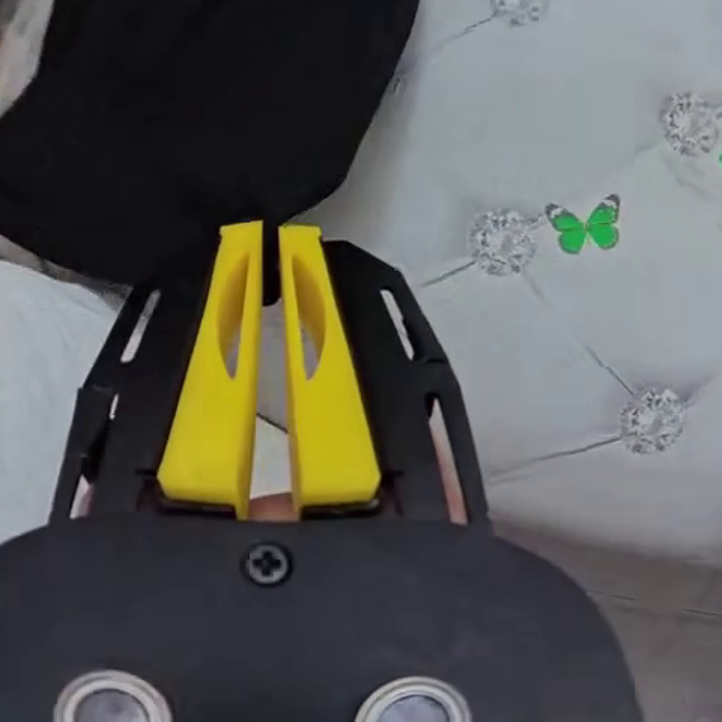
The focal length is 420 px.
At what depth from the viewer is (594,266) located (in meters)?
0.240

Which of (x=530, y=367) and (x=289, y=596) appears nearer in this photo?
(x=289, y=596)

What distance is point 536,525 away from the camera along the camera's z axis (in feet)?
0.920

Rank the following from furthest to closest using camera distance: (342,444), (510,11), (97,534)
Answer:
1. (510,11)
2. (342,444)
3. (97,534)

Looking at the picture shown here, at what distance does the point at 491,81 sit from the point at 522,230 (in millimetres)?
100

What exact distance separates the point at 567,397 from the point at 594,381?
0.75 inches

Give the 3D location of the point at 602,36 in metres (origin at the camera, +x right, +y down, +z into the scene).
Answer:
(0.174, -0.186, 0.203)

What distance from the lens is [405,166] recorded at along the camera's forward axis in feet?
0.887

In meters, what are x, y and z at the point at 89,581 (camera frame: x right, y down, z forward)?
(-0.032, 0.032, 0.046)

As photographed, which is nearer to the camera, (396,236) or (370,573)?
(370,573)

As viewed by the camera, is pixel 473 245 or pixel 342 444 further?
pixel 473 245

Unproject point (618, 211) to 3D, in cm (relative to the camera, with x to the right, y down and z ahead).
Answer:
(16.1, -7.6, 22.8)

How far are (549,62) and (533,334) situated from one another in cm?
17.2

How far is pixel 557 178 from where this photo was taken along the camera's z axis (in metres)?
0.238

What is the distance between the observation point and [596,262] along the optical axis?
0.239 m

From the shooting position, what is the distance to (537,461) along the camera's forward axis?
0.896 ft

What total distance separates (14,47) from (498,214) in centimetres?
99.4

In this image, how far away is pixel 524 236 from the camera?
0.252 m

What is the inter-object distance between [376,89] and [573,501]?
307 millimetres

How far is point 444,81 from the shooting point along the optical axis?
24.7 cm

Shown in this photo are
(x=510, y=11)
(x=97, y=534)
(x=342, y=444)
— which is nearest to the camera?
(x=97, y=534)

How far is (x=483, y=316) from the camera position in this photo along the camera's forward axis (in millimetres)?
271

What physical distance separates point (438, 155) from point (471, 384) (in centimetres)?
15.0
